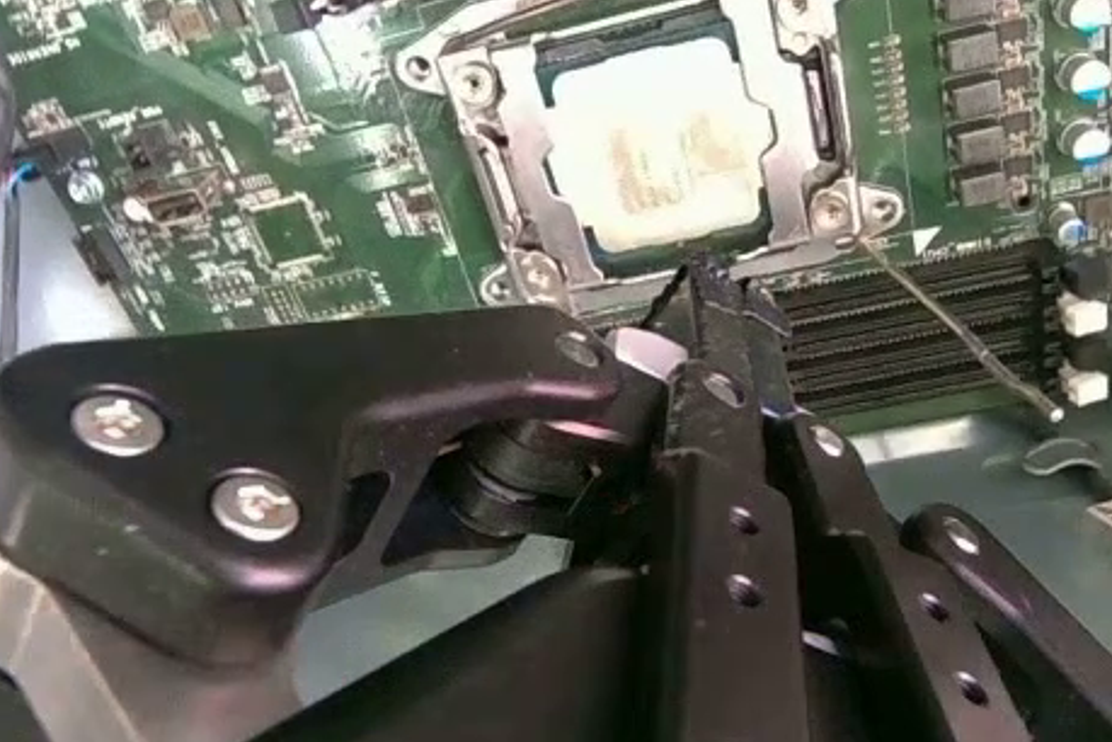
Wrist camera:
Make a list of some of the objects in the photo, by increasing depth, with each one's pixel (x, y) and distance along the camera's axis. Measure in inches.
silver cylindrical capacitor: [1086, 76], 7.8 in
silver cylindrical capacitor: [1086, 141], 8.1 in
silver cylindrical capacitor: [1067, 229], 8.5 in

